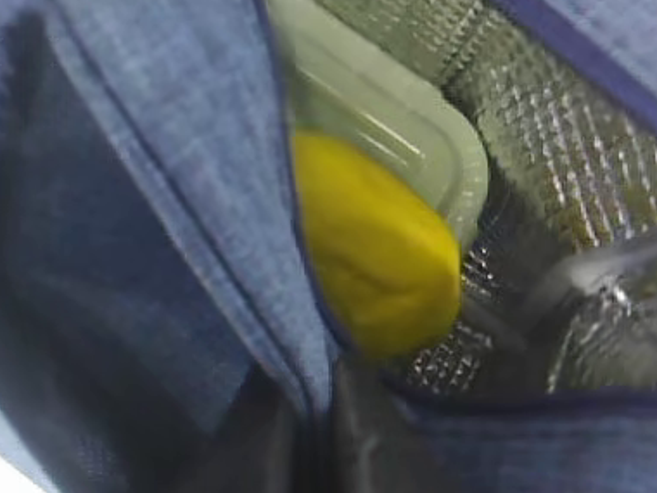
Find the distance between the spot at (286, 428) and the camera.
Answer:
around 0.096 meters
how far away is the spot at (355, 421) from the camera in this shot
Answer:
around 0.097 meters
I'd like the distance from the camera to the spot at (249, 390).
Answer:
around 0.104 meters
